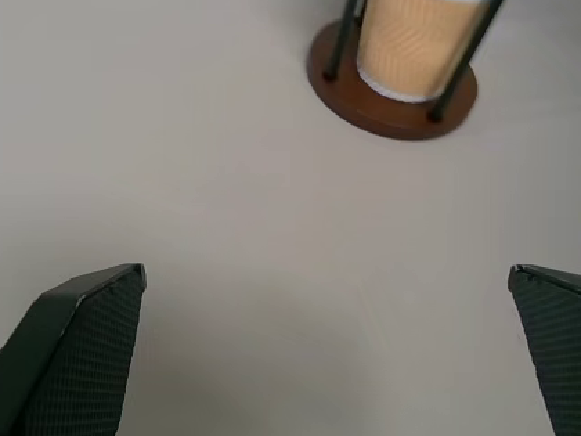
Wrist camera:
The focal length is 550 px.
Operator: How far off is the point at (360,68) from whoever took this picture, in cm? Leave out the unit.
Robot: 31.5
Operator: How far off is the point at (544,378) from whoever took this picture, in cm? Leave out the unit.
Robot: 9.3
Operator: How far off is the point at (342,90) from whoever took this picture, in cm? Leave out the unit.
Robot: 30.6
Operator: How far off is the point at (410,107) from whoever took this picture, in cm? Leave out the unit.
Robot: 30.8
Operator: How far off is the point at (388,154) from whoever took this picture, in cm? Leave out the unit.
Robot: 29.4
Operator: How far off is the point at (109,429) from whoever took this picture, in cm? Leave out the unit.
Robot: 8.1
Operator: What depth does the camera see the point at (49,295) at, in cm? Leave out the unit.
Robot: 7.6
